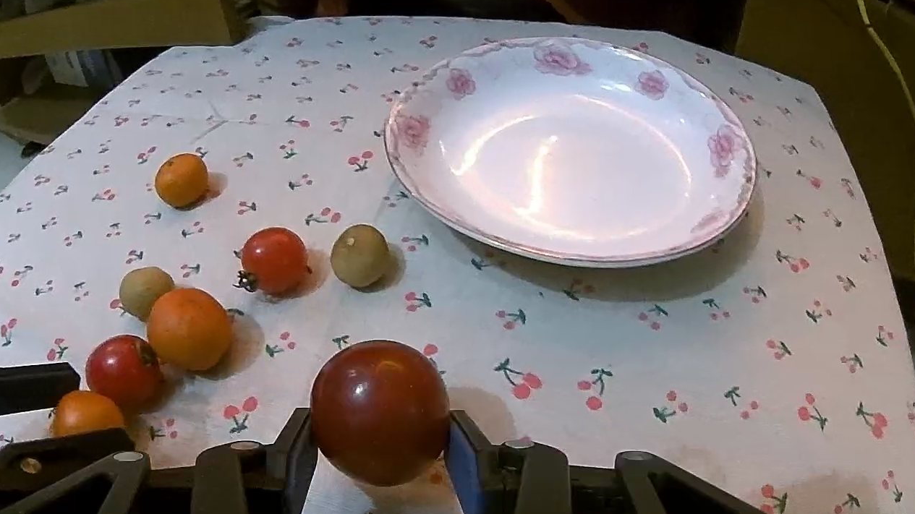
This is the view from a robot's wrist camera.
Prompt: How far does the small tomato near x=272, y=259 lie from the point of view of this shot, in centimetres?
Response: It's about 22.3 cm away.

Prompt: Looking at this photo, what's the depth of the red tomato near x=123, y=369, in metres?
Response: Roughly 0.193 m.

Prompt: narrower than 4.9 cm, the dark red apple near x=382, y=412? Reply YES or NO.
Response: YES

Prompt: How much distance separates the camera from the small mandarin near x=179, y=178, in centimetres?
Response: Its depth is about 27.3 cm.

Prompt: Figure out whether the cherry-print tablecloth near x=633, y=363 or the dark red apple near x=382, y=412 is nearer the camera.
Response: It looks like the dark red apple is nearer.

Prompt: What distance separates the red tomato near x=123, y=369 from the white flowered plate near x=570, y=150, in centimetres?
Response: Just about 23.4 cm.

